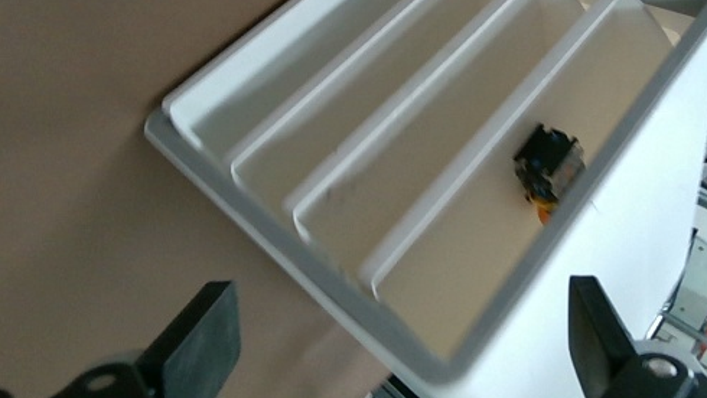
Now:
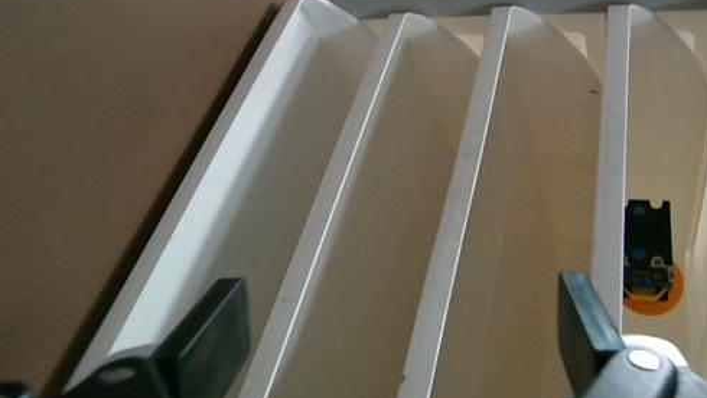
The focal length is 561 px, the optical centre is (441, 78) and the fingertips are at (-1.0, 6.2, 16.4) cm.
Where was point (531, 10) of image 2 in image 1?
out of view
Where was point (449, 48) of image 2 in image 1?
out of view
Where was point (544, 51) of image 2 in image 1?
[557, 10]
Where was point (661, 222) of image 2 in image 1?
[562, 150]
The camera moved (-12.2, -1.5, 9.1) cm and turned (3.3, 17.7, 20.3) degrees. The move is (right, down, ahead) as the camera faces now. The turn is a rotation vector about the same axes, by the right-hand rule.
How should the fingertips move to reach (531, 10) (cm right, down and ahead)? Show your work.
Same point in image 1: out of view, so can't triangulate
Depth by eye ≈ 33.1 cm
Right of the camera = (x - centre x) * depth / focal length = (531 - 441) * 33.1 / 561 = 5.3 cm
Down from the camera = (y - centre y) * depth / focal length = (10 - 78) * 33.1 / 561 = -4.0 cm
From the fingertips = (right, down, depth) - fingertips = (5.3, -4.0, 33.1) - (-1.0, 6.2, 16.4) = (6.3, -10.2, 16.7) cm
Between the fingers? no
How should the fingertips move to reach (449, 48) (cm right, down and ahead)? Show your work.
Same point in image 1: out of view, so can't triangulate
Depth by eye ≈ 35.3 cm
Right of the camera = (x - centre x) * depth / focal length = (449 - 441) * 35.3 / 561 = 0.5 cm
Down from the camera = (y - centre y) * depth / focal length = (48 - 78) * 35.3 / 561 = -1.9 cm
From the fingertips = (right, down, depth) - fingertips = (0.5, -1.9, 35.3) - (-1.0, 6.2, 16.4) = (1.5, -8.1, 18.9) cm
Between the fingers? no
